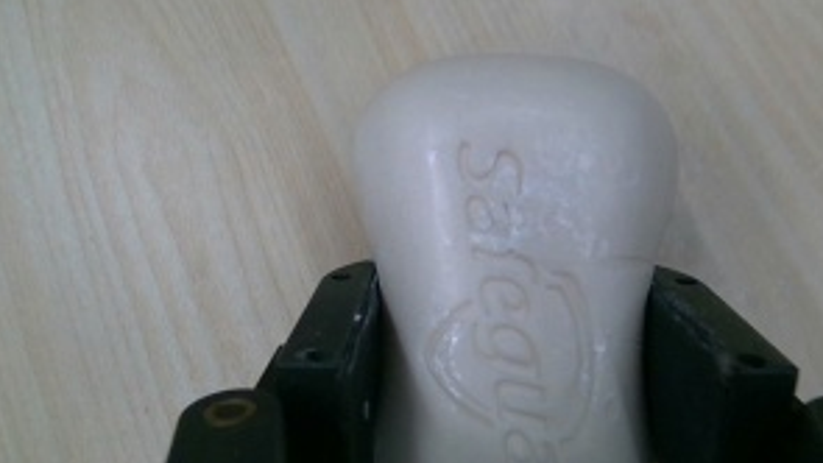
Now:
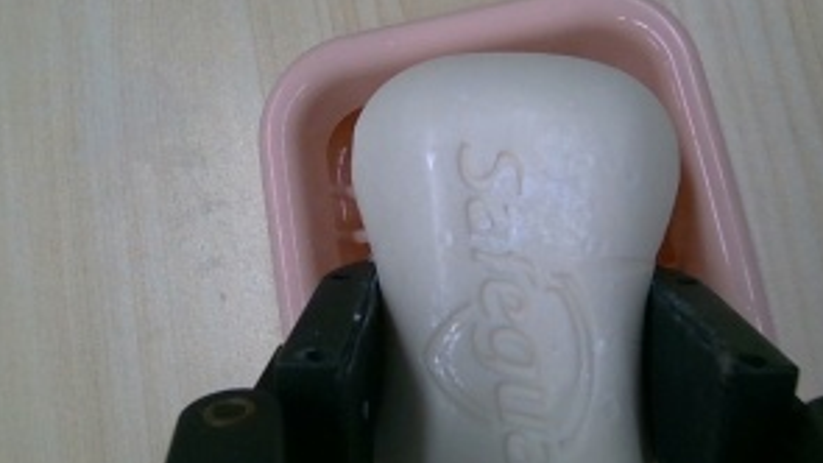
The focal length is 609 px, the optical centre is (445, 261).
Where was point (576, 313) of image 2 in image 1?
moved
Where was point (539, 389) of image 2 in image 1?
moved
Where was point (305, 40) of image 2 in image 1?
out of view
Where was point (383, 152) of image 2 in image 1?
moved
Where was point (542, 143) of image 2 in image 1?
moved
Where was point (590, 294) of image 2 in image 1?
moved
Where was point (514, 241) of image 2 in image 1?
moved
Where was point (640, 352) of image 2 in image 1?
on the gripper
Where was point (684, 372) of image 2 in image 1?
on the gripper
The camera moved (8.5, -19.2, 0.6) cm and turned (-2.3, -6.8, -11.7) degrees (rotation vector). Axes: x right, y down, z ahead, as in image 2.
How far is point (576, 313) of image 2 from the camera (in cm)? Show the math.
Same point in image 1: it moved, so can't triangulate
Depth by eye: about 7.1 cm
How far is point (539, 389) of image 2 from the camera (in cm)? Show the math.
Same point in image 1: it moved, so can't triangulate
Depth by eye: about 6.9 cm
